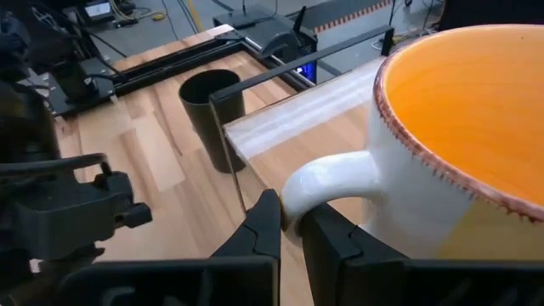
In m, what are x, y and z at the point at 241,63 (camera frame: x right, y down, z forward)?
(-0.065, -0.214, 0.640)

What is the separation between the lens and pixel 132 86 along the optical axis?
0.60m

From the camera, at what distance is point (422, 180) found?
0.07m

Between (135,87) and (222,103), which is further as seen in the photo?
(135,87)

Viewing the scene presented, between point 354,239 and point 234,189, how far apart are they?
332 millimetres

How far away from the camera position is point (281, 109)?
25.7 cm

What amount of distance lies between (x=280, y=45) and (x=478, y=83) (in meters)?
0.54

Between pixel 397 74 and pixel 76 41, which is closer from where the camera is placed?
pixel 397 74

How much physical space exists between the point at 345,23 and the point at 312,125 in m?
2.67

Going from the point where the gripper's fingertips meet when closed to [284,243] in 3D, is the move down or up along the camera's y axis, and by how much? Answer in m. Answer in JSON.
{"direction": "down", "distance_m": 0.086}

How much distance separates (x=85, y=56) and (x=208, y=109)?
0.50 metres

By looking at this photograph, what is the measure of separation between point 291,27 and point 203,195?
3.217 ft

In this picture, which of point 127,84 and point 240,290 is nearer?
point 240,290

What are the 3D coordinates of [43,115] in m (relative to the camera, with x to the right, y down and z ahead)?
(-0.178, -0.031, 0.214)

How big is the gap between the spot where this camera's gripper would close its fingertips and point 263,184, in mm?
93

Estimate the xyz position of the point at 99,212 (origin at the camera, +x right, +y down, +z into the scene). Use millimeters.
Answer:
(-119, 40, 192)

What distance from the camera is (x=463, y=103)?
0.12 m

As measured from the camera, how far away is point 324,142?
0.22m

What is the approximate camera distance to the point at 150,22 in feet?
11.06

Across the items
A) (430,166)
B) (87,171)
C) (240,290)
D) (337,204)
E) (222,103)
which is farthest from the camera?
(87,171)

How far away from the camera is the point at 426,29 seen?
2.26 m

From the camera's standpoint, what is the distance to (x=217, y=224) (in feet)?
1.16

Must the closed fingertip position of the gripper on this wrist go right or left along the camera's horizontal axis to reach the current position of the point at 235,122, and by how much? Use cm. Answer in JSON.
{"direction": "left", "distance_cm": 4.1}

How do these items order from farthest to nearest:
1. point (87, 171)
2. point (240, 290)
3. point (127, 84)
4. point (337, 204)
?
point (127, 84)
point (87, 171)
point (337, 204)
point (240, 290)

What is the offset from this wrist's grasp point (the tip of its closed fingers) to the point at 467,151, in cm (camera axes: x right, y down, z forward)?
(8.5, -2.0, 2.2)

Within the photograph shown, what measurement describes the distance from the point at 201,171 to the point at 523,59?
1.240 ft

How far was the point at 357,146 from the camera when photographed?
0.21m
